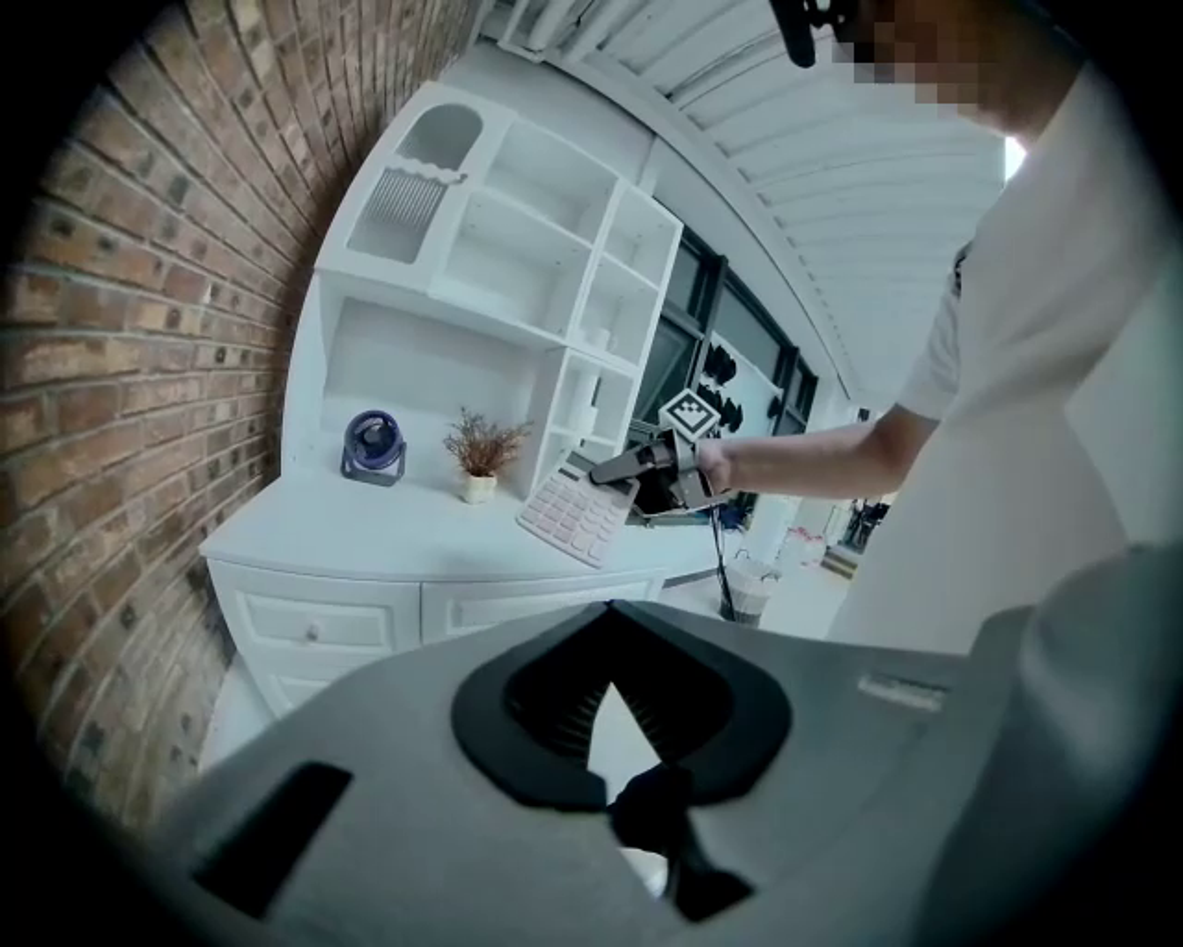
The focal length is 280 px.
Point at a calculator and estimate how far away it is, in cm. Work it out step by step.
Position in the image: (577, 511)
Edge pixels: (542, 485), (620, 527)
Span in pixels = sqrt((620 - 542)^2 + (527 - 485)^2) = 89 px
Physical span: about 11.1 cm
Depth = focal length * physical span / span in pixels = 280 * 11.1 / 89 = 34.9 cm
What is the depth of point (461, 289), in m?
0.76
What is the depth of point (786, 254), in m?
1.61
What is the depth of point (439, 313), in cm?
69.1
